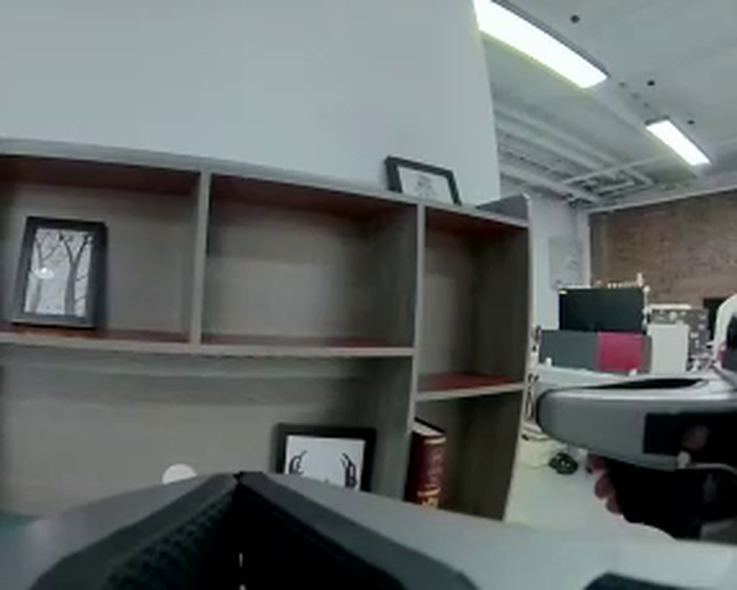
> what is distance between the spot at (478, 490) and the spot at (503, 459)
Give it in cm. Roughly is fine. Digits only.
10
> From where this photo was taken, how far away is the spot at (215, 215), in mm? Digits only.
536
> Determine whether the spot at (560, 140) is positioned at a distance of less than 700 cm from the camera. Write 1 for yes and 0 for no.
1
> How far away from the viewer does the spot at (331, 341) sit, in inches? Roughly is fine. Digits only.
22
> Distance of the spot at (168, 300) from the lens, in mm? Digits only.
500
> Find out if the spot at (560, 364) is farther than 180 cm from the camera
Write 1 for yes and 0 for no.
1
